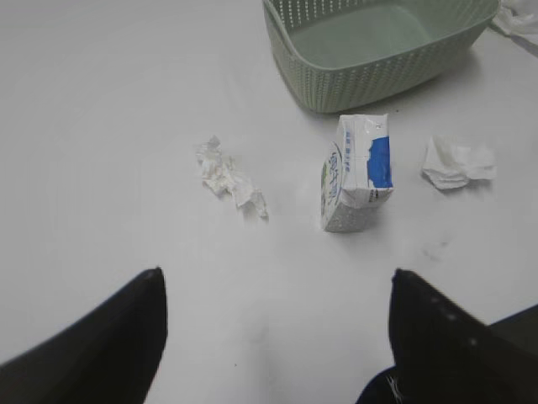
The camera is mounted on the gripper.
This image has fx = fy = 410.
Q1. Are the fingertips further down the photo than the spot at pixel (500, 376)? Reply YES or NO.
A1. NO

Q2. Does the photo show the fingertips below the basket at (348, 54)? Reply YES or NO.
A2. YES

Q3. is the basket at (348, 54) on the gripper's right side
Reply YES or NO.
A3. YES

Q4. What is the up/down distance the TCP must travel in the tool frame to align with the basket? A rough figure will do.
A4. Up 5 cm

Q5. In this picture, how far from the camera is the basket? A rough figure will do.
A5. Around 47 cm

